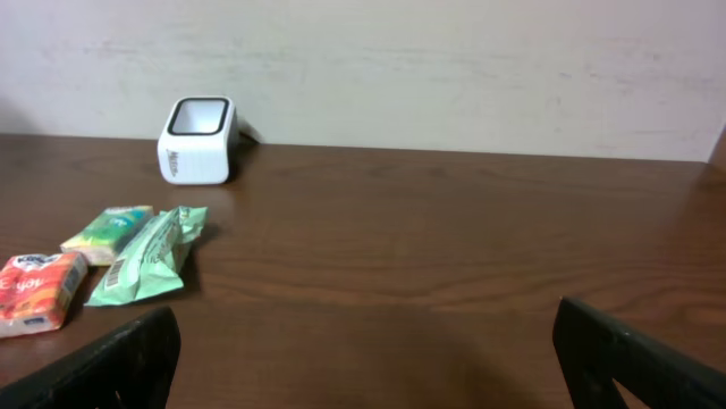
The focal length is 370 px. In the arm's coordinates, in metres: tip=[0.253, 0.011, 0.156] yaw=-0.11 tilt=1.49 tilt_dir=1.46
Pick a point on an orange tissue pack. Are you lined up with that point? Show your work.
Orange tissue pack: at (41, 277)
Going straight down, the gripper lands: below the image
Gap right in the image ≈ -0.258 m
Gap up in the image ≈ 0.160 m
Image right, in the arm's axes = (cos(yaw), sin(yaw)) = (cos(-0.11), sin(-0.11)) = (0.994, -0.110)
Image up, in the arm's axes = (-sin(yaw), cos(yaw)) = (0.110, 0.994)
Move = gap right · image right + gap up · image up = -0.258 · (0.994, -0.110) + 0.160 · (0.110, 0.994) = (-0.239, 0.187) m
Target = tip + move = (0.253, 0.011) + (-0.239, 0.187) = (0.014, 0.198) m
Length of the move = √((-0.239)² + 0.187²) = 0.303 m
Lined up (within 0.02 m)? 0.303 ≥ 0.02, so no
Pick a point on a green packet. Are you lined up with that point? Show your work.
Green packet: at (142, 274)
Going straight down, the gripper lands: below the image
Gap right in the image ≈ -0.177 m
Gap up in the image ≈ 0.164 m
Image right, in the arm's axes = (cos(yaw), sin(yaw)) = (cos(-0.11), sin(-0.11)) = (0.994, -0.110)
Image up, in the arm's axes = (-sin(yaw), cos(yaw)) = (0.110, 0.994)
Move = gap right · image right + gap up · image up = -0.177 · (0.994, -0.110) + 0.164 · (0.110, 0.994) = (-0.158, 0.182) m
Target = tip + move = (0.253, 0.011) + (-0.158, 0.182) = (0.095, 0.193) m
Length of the move = √((-0.158)² + 0.182²) = 0.241 m
Lined up (within 0.02 m)? 0.241 ≥ 0.02, so no
